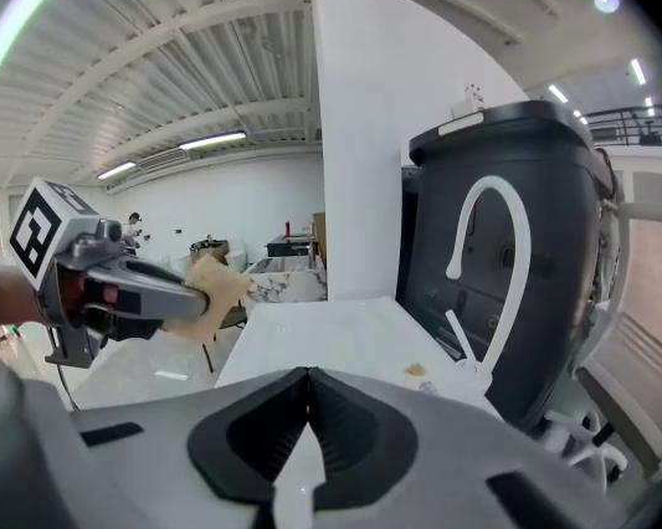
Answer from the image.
Between the spot at (309, 164) and the spot at (393, 111), which is further from where the shot was taken?
=> the spot at (309, 164)
Camera-to-spot at (379, 293) range?
=> 2.3ft
The spot at (153, 210) and the spot at (321, 239): which one is nearer to the camera?
=> the spot at (321, 239)
dist the spot at (309, 164) to the spot at (393, 111)?
=> 12.6ft
Given the spot at (362, 139) and the spot at (230, 107), return the one farther from the camera.
=> the spot at (230, 107)
How far are the spot at (321, 239) and the spot at (362, 139) from each other?
=> 4.0ft
